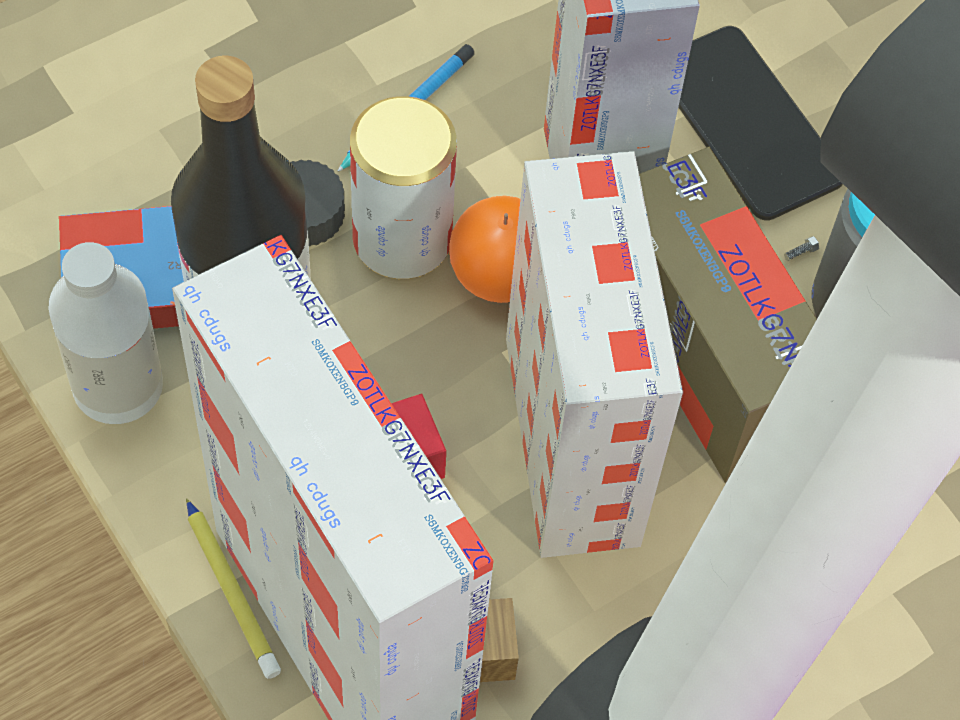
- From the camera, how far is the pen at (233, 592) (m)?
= 1.27
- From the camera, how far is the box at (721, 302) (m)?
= 1.27
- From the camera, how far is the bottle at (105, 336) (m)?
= 1.23
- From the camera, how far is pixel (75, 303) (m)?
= 1.22
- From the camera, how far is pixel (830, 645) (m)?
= 1.28
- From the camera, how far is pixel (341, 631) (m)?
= 1.05
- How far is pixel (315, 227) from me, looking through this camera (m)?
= 1.37
